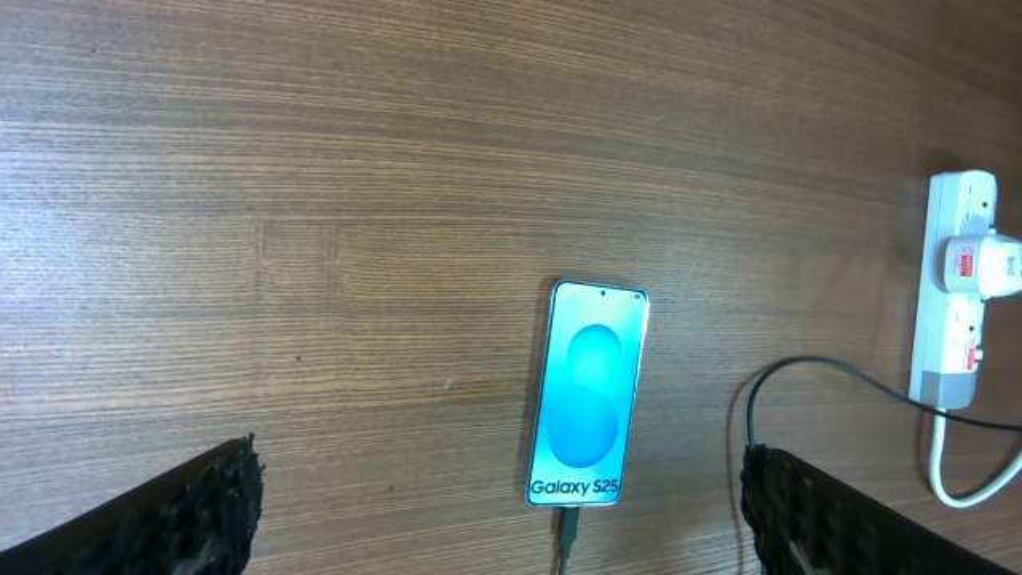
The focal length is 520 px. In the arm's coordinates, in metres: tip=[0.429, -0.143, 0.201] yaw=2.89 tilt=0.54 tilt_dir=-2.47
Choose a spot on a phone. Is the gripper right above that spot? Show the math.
Phone: at (598, 312)
Going straight down, the gripper lands at: (381, 334)
Gap right in the image ≈ 0.134 m
Gap up in the image ≈ 0.013 m
Image right, in the arm's axes = (cos(yaw), sin(yaw)) = (cos(2.89), sin(2.89)) = (-0.969, 0.249)
Image up, in the arm's axes = (-sin(yaw), cos(yaw)) = (-0.249, -0.969)
Move = gap right * image right + gap up * image up = 0.134 * (-0.969, 0.249) + 0.013 * (-0.249, -0.969) = (-0.133, 0.021) m
Target = tip + move = (0.429, -0.143) + (-0.133, 0.021) = (0.296, -0.122) m
Length of the move = sqrt((-0.133)^2 + 0.021^2) = 0.135 m
Lined up (within 0.02 m)? 0.135 >= 0.02, so no
